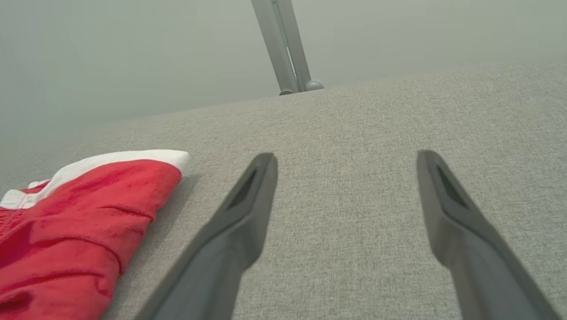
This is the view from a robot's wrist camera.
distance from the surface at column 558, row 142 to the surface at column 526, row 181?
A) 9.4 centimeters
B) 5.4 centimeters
B)
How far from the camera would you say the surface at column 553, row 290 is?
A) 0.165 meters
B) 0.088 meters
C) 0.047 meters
A)
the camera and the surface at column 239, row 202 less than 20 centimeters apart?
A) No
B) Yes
B)
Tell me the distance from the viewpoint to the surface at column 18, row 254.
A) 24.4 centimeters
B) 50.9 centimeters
A)
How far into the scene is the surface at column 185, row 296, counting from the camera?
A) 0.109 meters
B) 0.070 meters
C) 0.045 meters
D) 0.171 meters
B)
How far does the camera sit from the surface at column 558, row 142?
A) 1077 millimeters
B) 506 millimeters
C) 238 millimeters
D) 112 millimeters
C)
